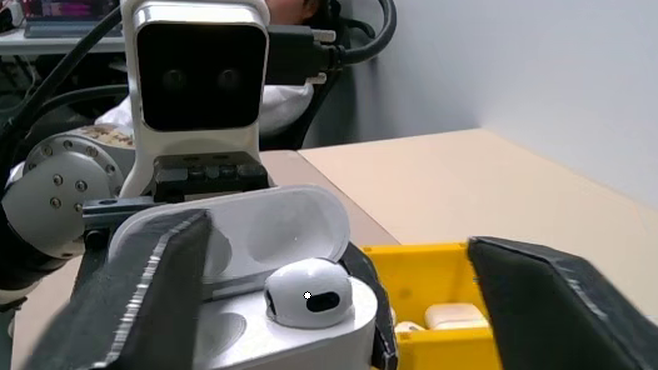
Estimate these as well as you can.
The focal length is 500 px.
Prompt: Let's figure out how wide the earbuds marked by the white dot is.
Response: 1.8 centimetres

